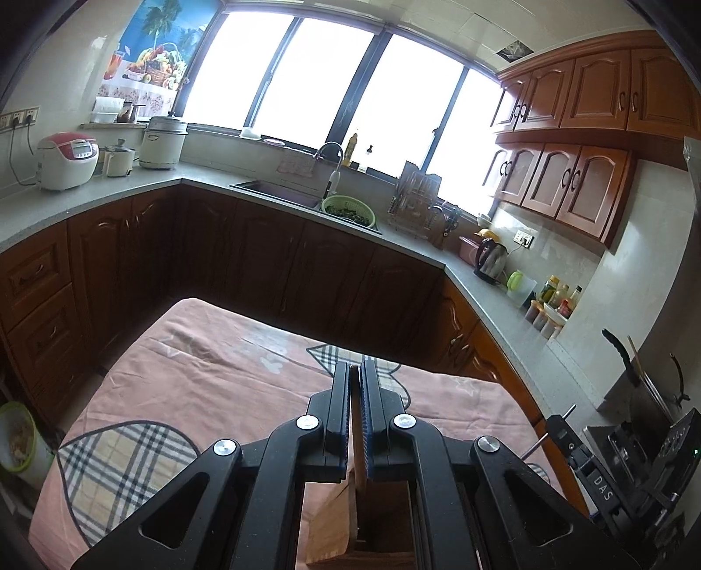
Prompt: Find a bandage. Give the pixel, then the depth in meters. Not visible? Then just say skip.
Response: skip

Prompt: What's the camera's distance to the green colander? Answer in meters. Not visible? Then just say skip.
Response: 1.49

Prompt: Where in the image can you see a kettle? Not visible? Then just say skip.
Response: 491,261

